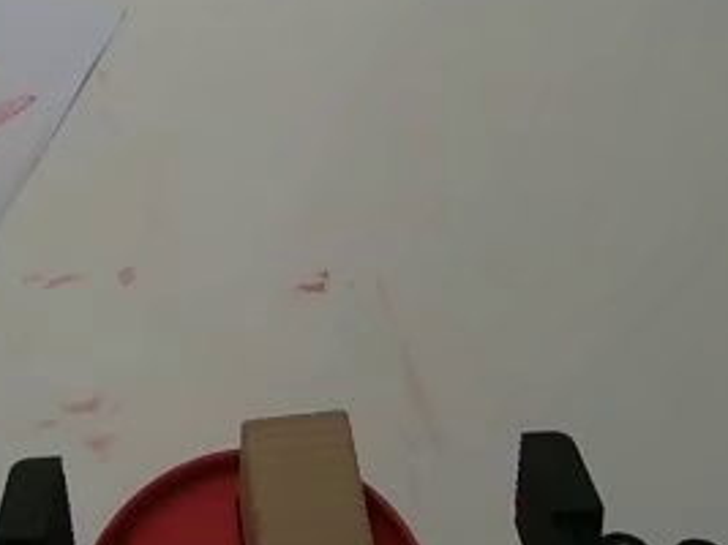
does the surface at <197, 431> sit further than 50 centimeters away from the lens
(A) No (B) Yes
(A)
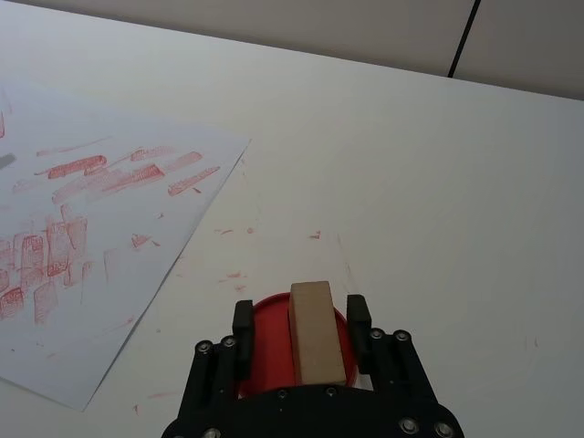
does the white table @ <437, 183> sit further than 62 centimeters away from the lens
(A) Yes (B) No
(B)
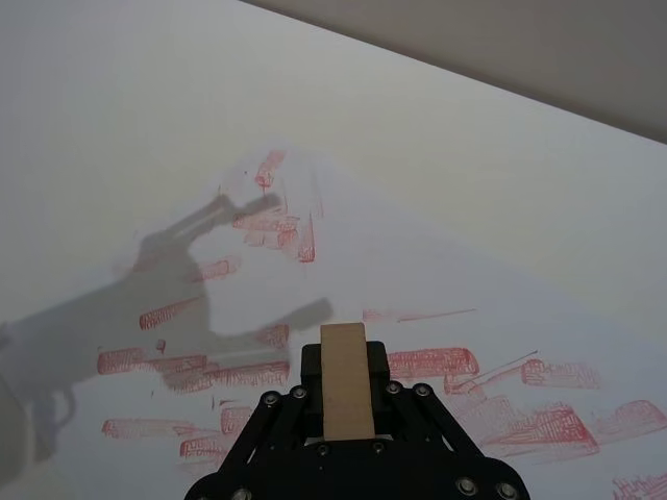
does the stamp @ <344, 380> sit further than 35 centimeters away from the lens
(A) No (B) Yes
(A)
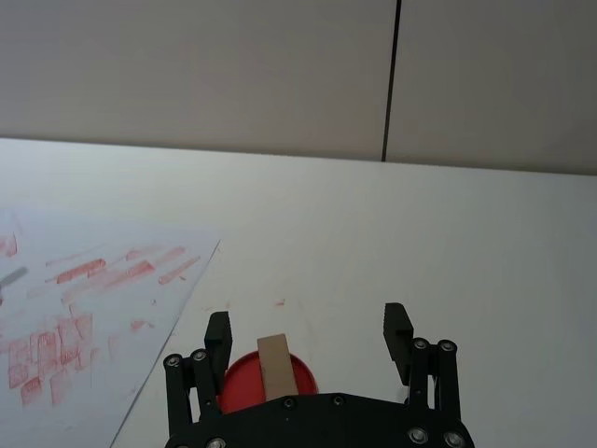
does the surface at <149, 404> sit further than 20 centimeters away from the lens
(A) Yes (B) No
(A)
